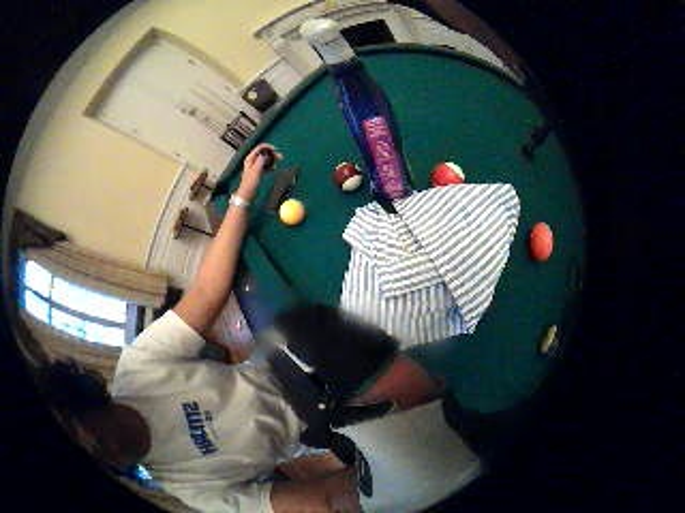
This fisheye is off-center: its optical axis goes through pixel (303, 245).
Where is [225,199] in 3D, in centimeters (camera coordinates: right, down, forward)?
(-32.1, -18.9, 63.1)

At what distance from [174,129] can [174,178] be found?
0.740 meters

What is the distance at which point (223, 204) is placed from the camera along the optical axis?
2.024 feet

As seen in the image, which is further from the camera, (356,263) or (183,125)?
(183,125)

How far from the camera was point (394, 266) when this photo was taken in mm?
207

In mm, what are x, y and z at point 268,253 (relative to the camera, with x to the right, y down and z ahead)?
(-90, 21, 423)

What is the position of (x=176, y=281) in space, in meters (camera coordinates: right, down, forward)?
(-1.833, 0.522, 1.979)

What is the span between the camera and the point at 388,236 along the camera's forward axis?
22.7cm

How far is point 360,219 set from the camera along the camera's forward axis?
0.262 metres

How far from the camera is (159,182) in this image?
1.690 metres

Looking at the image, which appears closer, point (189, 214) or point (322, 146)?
point (322, 146)

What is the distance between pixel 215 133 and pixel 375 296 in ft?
9.480

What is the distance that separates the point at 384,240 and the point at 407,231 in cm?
4.1

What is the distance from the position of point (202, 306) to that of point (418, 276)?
43.1cm

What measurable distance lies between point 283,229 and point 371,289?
0.864 ft

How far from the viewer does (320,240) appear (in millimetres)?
344

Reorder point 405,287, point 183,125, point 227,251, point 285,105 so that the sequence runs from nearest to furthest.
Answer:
1. point 405,287
2. point 227,251
3. point 285,105
4. point 183,125

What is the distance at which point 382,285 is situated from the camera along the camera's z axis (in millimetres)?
212

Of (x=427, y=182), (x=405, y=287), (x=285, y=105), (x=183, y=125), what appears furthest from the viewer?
(x=183, y=125)

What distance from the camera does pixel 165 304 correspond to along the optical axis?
5.721ft

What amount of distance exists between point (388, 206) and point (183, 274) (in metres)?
2.664

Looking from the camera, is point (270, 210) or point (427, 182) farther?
point (270, 210)

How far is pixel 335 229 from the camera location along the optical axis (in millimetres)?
331
